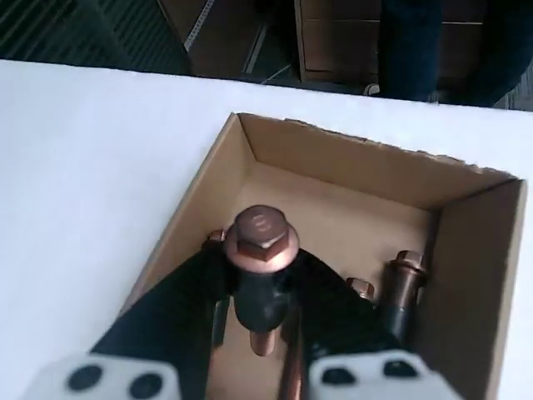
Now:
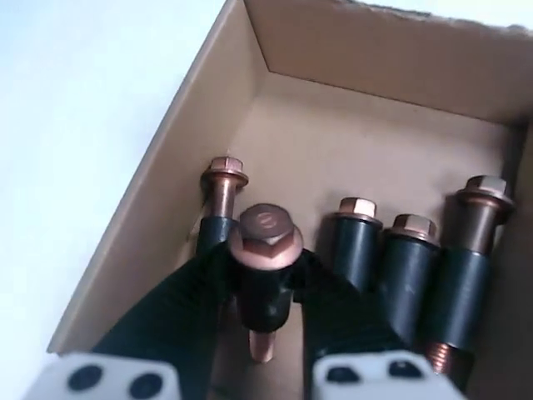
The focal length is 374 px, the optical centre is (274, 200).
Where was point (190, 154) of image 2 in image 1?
[193, 228]
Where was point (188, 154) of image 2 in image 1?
[192, 228]
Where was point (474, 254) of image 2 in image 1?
[400, 310]
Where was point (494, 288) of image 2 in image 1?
[414, 335]
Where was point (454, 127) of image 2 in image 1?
[391, 211]
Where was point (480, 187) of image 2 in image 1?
[405, 259]
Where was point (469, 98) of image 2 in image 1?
[399, 192]
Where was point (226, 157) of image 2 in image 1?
[222, 230]
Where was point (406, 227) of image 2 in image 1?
[351, 288]
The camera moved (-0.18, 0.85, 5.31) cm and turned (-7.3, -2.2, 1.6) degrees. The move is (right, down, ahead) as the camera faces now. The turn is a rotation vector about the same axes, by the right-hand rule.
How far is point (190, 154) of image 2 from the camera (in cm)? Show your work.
In image 1: (193, 228)
Lens distortion: small
With the camera's turn undone = (193, 228) rotated by (7.3, 2.2, -1.6) degrees = (208, 182)
Shift in y = 182 − 154 = 28 px
Pixels from centre = 182 − 200 = -18 px
Depth = (focal length × move down − pixels from centre × move ahead) ÷ shift = (374 × 0.85 − (-18) × 5.31) ÷ 28 = (317.9 − (-95.58)) ÷ 28 = 413.48 ÷ 28 = 14.8 cm
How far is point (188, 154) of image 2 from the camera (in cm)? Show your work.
In image 1: (192, 228)
Lens distortion: small
With the camera's turn undone = (192, 228) rotated by (7.3, 2.2, -1.6) degrees = (207, 182)
Shift in y = 182 − 154 = 28 px
Pixels from centre = 182 − 200 = -18 px
Depth = (focal length × move down − pixels from centre × move ahead) ÷ shift = (374 × 0.85 − (-18) × 5.31) ÷ 28 = (317.9 − (-95.58)) ÷ 28 = 413.48 ÷ 28 = 14.8 cm
